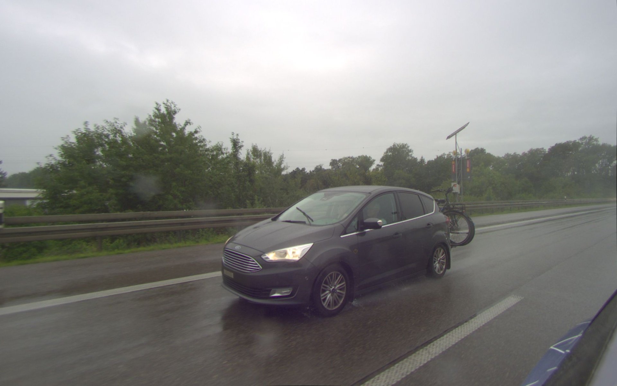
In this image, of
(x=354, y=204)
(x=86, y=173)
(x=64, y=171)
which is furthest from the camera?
(x=64, y=171)

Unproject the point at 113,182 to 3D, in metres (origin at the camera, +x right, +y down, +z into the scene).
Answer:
(-8.17, -0.29, 13.67)

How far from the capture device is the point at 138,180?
1348cm

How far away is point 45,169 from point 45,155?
60 centimetres

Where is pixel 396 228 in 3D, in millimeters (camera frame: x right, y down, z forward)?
(1360, 559, 4725)

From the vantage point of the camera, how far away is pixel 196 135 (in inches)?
610

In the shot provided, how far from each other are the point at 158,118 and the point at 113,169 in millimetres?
3055

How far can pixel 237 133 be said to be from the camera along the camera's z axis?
20.6 metres

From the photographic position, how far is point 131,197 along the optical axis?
16.2 meters

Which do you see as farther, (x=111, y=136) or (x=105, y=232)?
(x=111, y=136)

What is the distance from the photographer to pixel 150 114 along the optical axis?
1399 cm

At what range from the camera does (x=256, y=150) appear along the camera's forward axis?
2619 centimetres

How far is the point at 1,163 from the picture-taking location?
58.7 m

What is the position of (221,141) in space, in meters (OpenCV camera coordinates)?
(-4.43, -2.44, 17.06)

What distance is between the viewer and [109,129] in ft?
47.3

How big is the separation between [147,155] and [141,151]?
8.97 ft

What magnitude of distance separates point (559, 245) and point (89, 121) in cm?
1927

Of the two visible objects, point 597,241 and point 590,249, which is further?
point 597,241

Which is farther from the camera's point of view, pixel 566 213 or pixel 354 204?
pixel 566 213

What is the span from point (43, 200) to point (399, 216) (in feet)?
53.3

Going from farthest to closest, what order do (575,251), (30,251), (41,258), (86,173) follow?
1. (86,173)
2. (30,251)
3. (575,251)
4. (41,258)

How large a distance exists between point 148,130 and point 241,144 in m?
6.76

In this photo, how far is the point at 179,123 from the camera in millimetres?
13577
